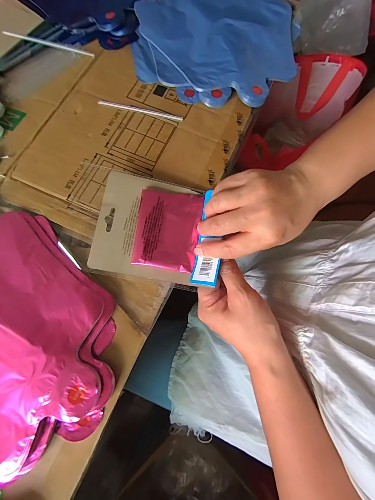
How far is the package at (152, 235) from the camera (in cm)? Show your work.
Edge pixels: (96, 222), (197, 241)
Real size ≈ 11.7 cm
Size in the image = √((197 − 96)² + (241 − 222)²) = 103 px
Focal length ≈ 230 px
Depth = focal length × real size / size in the image = 230 × 11.7 / 103 = 26.1 cm
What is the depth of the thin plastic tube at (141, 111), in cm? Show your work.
Edge pixels: (97, 101), (182, 120)
Real size ≈ 12.0 cm
Size in the image = √((182 − 97)² + (120 − 101)²) = 87 px
Depth = focal length × real size / size in the image = 230 × 12.0 / 87 = 31.7 cm
